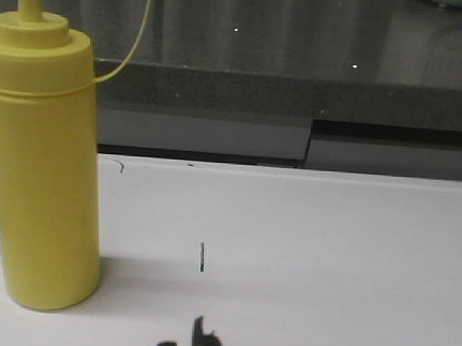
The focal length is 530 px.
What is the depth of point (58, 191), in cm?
29.4
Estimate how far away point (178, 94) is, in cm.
49.9
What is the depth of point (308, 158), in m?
0.55
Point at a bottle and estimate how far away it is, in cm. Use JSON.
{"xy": [42, 168], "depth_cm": 28.3}
